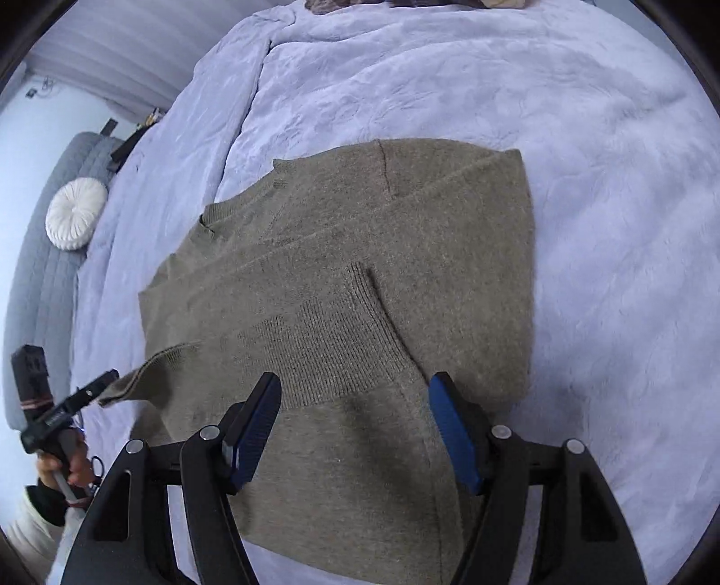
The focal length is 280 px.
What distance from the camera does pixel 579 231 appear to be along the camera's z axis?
122mm

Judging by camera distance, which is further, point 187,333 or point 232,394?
point 187,333

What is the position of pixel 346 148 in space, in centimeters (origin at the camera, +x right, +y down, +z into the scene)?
(-0.5, -12.3, 19.4)

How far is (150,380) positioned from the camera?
230mm

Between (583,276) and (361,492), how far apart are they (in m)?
0.183

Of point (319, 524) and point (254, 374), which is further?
point (254, 374)

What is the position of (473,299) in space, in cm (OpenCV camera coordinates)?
(6.6, -0.3, 14.4)

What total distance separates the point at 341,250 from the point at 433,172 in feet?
0.270

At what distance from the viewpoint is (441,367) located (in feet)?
0.478

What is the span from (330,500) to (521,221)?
207mm

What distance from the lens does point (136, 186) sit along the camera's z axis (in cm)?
57.4

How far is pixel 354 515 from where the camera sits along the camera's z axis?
0.453 ft

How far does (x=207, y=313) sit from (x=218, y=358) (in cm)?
5.3

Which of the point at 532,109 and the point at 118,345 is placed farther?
the point at 118,345

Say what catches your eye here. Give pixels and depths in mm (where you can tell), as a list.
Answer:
- lifted sleeve cuff (149, 365)
- round white cushion (74, 214)
- sweater (360, 252): 182 mm

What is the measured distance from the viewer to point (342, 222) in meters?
0.193

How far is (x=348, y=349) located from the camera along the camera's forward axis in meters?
0.170

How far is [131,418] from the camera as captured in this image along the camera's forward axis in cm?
31.9
